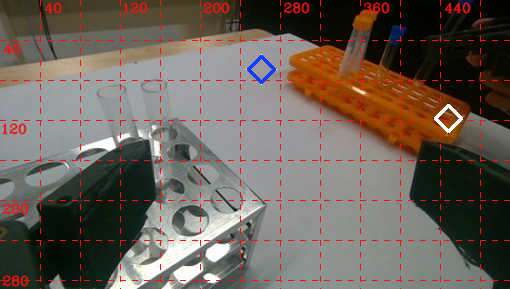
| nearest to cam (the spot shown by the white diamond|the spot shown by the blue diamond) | spot shown by the white diamond |
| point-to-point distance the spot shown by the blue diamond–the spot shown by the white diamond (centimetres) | 29.0 |
